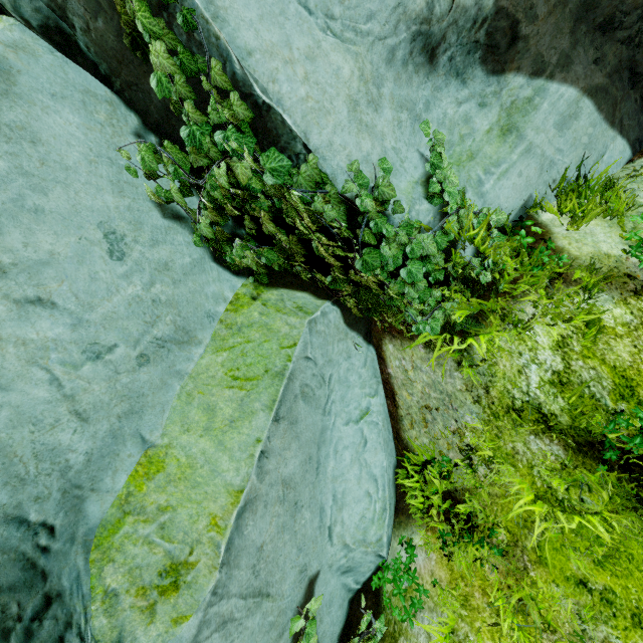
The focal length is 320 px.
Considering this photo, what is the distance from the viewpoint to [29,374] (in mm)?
1885

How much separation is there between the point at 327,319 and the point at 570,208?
2382 millimetres

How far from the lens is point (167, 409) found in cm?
236

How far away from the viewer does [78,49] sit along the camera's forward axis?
221cm

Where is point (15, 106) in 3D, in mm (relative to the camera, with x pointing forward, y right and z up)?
(1962, -1867, 1309)

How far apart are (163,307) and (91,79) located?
1.71 m

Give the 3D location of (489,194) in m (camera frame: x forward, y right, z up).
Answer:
(2.86, 1.50, 1.13)

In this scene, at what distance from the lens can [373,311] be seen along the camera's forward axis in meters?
2.93

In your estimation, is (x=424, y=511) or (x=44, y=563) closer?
(x=44, y=563)

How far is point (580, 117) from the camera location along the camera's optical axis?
2873mm

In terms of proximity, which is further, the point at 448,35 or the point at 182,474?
the point at 448,35

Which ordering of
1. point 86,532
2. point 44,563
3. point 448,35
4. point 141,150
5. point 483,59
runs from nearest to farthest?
1. point 44,563
2. point 86,532
3. point 141,150
4. point 448,35
5. point 483,59

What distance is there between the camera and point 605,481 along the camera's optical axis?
2.51m

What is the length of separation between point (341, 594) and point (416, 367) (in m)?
2.19

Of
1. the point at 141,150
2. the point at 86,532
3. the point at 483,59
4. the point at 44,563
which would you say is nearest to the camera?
the point at 44,563

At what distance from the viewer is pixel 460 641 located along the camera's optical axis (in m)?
2.48

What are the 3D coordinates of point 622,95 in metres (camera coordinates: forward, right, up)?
(2.98, 2.79, 2.09)

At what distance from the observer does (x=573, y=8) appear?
2.55 m

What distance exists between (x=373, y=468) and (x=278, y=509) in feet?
3.84

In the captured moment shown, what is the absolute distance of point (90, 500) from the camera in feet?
6.47

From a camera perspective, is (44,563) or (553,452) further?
(553,452)

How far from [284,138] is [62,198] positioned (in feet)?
4.96

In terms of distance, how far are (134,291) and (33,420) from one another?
978 millimetres
